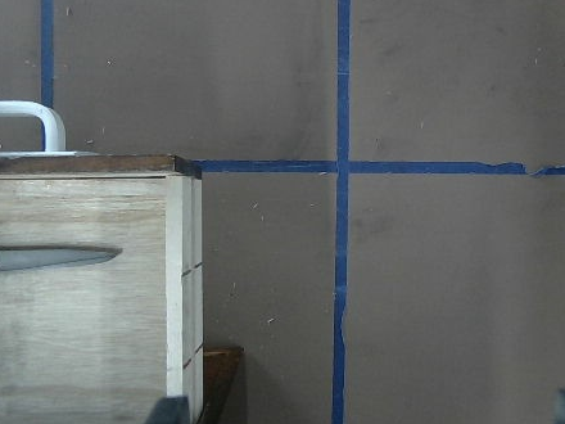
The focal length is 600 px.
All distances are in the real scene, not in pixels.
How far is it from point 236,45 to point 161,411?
39.3 centimetres

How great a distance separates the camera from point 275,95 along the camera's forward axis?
491 mm

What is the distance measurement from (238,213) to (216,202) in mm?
21

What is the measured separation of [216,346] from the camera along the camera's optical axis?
20.25 inches

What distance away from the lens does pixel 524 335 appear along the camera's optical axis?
501 millimetres

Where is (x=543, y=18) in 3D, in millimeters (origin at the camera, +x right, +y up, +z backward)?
(216, 160, -475)

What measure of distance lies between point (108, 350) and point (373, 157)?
250 millimetres

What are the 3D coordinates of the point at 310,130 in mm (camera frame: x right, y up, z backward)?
(23, 68, -493)

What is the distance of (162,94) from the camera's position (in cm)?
49.6

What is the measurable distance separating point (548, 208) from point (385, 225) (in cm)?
13.9

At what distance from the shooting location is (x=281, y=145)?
19.50 inches

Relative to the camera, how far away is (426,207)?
1.622 feet

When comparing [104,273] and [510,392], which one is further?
[510,392]

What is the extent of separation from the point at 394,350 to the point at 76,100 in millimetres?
338

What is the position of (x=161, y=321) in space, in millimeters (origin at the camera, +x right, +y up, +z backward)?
(-76, -69, -385)

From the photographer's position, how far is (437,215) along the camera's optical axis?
494mm

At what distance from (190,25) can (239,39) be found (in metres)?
0.041

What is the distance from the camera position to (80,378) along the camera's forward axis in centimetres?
38.9

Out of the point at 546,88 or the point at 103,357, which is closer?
the point at 103,357

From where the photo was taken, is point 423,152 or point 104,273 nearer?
point 104,273

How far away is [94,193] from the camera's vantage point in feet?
1.248
